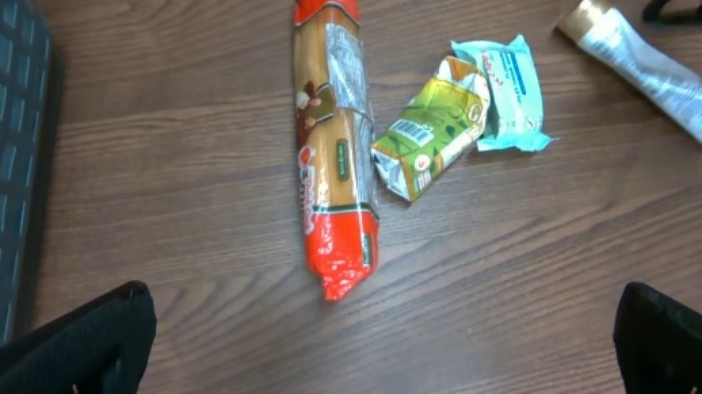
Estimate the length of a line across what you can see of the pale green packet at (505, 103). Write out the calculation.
True size ≈ 10.4 cm
Opposite edges: (490, 42), (516, 146)
Apparent size = √((516 - 490)² + (146 - 42)²) = 107 px
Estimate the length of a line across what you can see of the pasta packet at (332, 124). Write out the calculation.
True size ≈ 6.4 cm
Opposite edges: (297, 126), (371, 122)
Apparent size = √((371 - 297)² + (126 - 122)²) = 74 px
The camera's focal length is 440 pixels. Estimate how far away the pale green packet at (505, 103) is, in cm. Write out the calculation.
Depth = focal length · true size / apparent size = 440 · 10.4 / 107 = 42.8 cm
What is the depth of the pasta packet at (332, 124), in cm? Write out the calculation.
Depth = focal length · true size / apparent size = 440 · 6.4 / 74 = 38.1 cm
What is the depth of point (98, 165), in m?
0.382
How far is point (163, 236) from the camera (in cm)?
37.0
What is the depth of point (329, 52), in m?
0.366
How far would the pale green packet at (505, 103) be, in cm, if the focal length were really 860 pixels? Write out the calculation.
Depth = focal length · true size / apparent size = 860 · 10.4 / 107 = 83.6 cm
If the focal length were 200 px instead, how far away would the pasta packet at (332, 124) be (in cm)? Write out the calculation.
Depth = focal length · true size / apparent size = 200 · 6.4 / 74 = 17.3 cm
